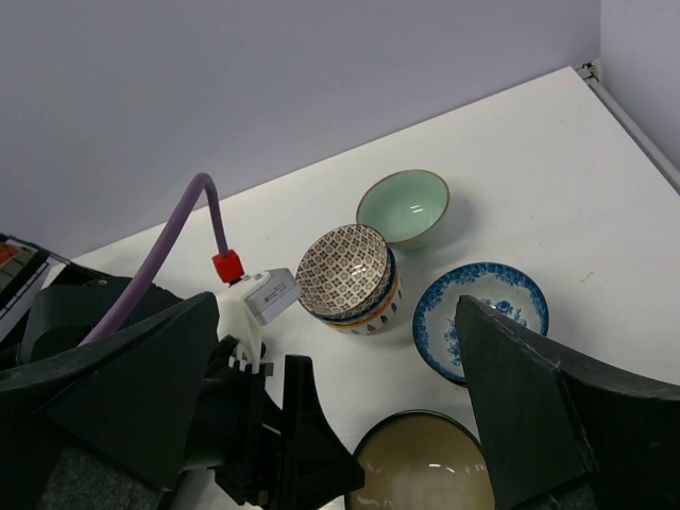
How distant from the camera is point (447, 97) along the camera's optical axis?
0.660 meters

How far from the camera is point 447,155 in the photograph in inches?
24.53

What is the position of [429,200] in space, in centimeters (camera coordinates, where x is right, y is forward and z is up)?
(10.3, 53.2, 6.7)

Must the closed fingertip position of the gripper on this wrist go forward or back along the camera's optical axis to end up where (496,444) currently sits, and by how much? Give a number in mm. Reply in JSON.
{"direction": "back", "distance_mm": 43}

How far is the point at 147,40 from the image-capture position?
22.45 inches

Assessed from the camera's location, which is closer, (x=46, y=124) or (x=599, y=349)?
(x=599, y=349)

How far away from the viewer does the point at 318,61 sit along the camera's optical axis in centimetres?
60.6

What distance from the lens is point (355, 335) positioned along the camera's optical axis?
0.510m

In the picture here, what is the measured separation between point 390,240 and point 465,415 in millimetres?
228

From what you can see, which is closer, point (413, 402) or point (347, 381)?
point (413, 402)

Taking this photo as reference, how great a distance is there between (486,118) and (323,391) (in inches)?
18.23

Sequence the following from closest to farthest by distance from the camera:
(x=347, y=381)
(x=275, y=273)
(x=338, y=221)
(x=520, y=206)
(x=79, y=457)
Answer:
(x=79, y=457), (x=275, y=273), (x=347, y=381), (x=520, y=206), (x=338, y=221)

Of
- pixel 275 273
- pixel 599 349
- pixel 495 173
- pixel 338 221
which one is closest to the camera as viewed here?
pixel 275 273

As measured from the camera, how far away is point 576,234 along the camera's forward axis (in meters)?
0.469

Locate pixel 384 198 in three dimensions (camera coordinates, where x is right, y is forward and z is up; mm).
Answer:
(47, 555, 73)

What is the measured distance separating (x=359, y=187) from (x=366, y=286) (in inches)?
9.56

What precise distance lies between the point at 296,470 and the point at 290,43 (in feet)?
1.769

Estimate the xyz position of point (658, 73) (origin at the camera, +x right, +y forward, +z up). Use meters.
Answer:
(0.369, 0.493, 0.213)

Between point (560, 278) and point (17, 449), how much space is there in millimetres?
474

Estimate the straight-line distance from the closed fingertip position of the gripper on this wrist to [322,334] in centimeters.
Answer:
39.1

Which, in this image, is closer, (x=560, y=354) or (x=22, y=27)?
(x=560, y=354)

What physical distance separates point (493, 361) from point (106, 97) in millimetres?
713

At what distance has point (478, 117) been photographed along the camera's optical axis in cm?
64.5

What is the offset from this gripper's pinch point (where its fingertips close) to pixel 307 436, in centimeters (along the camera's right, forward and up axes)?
(-2.2, 13.5, -10.6)

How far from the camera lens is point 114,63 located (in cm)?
59.1

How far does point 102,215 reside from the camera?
818 mm

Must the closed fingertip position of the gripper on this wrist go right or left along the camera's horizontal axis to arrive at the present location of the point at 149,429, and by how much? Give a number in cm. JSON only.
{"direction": "left", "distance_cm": 4.3}
